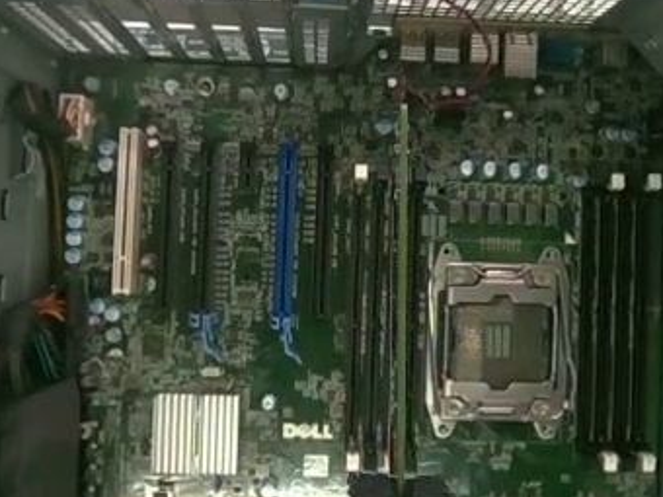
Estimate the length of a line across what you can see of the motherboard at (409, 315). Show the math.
Actual span ≈ 30.7 cm
Edge pixels: (79, 330), (658, 305)
Span in the image = √((658 - 79)² + (330 - 305)²) = 580 px
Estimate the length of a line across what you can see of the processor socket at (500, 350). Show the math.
Actual span ≈ 8.3 cm
Edge pixels: (499, 421), (502, 263)
Span in the image = √((502 - 499)² + (421 - 263)²) = 158 px
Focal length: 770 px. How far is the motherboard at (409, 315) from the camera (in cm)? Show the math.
Depth = focal length · actual span / span in the image = 770 · 30.7 / 580 = 40.8 cm
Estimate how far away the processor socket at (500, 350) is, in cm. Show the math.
Depth = focal length · actual span / span in the image = 770 · 8.3 / 158 = 40.4 cm
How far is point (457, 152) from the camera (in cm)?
41.4
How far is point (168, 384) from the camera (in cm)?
40.0
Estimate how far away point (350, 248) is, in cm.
40.8
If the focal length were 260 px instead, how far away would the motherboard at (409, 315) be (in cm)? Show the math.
Depth = focal length · actual span / span in the image = 260 · 30.7 / 580 = 13.8 cm
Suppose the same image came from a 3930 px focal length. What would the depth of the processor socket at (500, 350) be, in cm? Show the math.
Depth = focal length · actual span / span in the image = 3930 · 8.3 / 158 = 206.4 cm
